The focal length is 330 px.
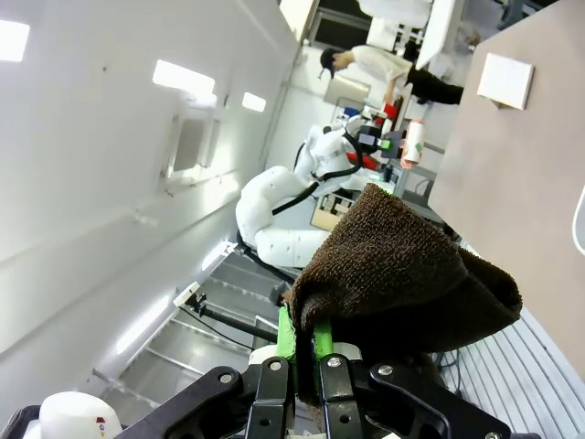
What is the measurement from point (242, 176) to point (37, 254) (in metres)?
3.523

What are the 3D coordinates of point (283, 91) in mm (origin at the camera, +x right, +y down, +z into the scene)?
(-151, -2245, 5338)

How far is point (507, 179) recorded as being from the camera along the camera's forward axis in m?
0.582

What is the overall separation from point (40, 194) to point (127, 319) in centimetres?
171.0

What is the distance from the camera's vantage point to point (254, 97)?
13.654 feet

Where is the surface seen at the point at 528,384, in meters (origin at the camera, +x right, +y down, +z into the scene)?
(0.446, 0.301, 0.467)

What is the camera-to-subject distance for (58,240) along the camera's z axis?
66.48 inches

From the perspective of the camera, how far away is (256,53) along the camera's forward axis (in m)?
3.678

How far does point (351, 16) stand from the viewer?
512.0cm

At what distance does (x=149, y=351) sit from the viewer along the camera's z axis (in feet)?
10.262

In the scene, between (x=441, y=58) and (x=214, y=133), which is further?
(x=214, y=133)

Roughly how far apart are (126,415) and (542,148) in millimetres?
3351

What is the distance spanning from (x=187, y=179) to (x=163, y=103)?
1000 millimetres

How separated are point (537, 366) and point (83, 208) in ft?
7.575

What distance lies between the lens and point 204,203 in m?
3.820

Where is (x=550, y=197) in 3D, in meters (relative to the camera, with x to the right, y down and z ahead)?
(0.414, -0.045, 0.423)

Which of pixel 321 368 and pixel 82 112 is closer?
pixel 321 368

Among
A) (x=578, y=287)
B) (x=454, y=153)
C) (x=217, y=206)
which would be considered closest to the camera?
(x=578, y=287)

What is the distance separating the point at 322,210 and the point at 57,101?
256.5 cm

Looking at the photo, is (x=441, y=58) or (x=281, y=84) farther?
(x=281, y=84)

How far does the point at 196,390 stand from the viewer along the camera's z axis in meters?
0.091

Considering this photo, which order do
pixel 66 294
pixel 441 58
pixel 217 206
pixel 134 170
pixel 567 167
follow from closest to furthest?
pixel 567 167, pixel 441 58, pixel 66 294, pixel 134 170, pixel 217 206

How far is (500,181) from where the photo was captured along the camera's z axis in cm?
61.1
